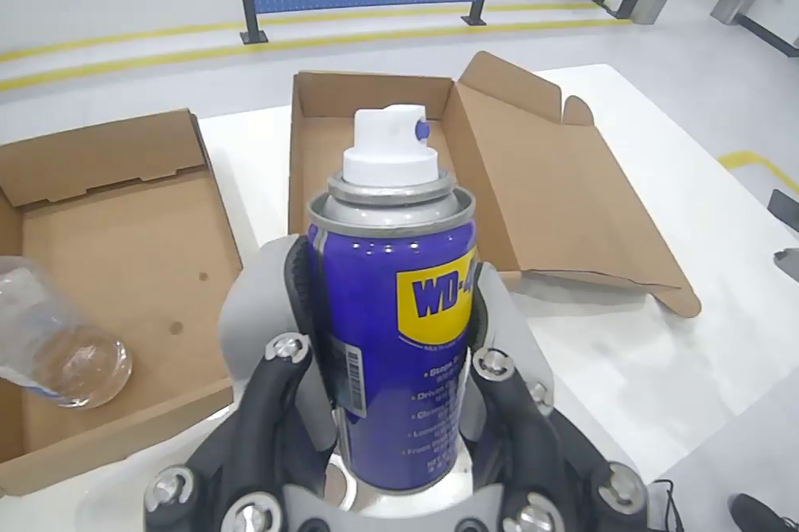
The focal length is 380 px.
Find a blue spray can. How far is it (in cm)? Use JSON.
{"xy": [390, 233], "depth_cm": 9.2}
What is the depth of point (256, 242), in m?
0.41
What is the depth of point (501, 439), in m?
0.08
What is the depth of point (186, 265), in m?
0.38
